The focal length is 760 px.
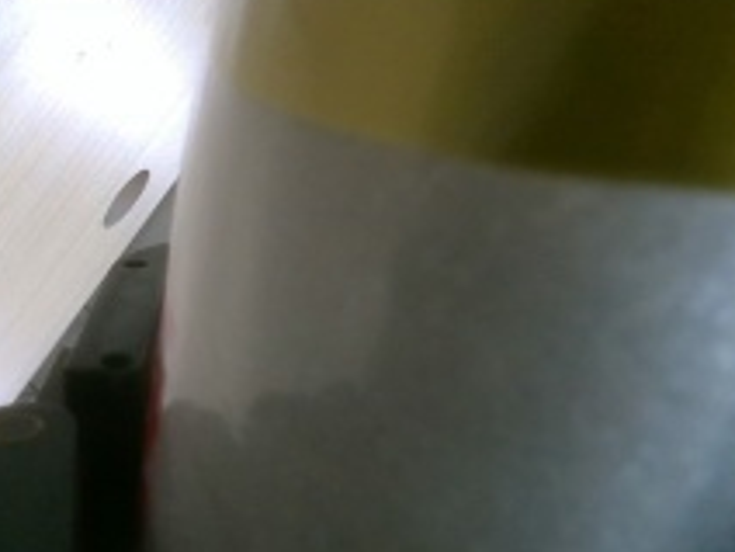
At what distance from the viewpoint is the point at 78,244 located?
452mm

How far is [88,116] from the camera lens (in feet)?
1.19

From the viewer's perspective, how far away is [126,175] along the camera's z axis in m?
0.45

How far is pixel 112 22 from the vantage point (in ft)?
1.07
